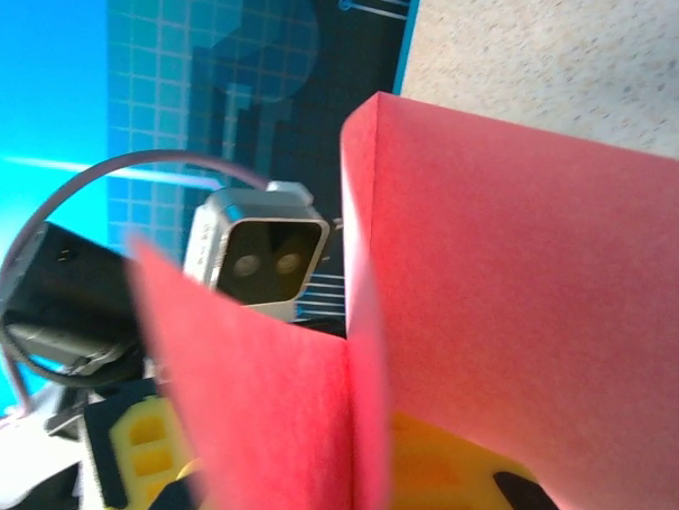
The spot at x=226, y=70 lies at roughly 25 in from the camera.
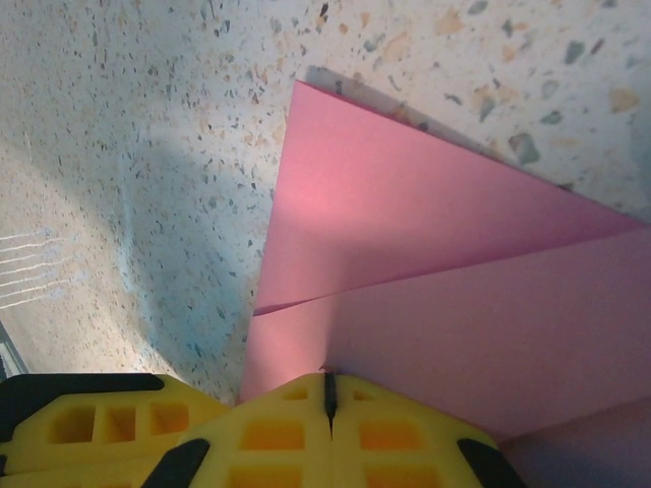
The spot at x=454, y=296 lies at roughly 3 in from the camera.
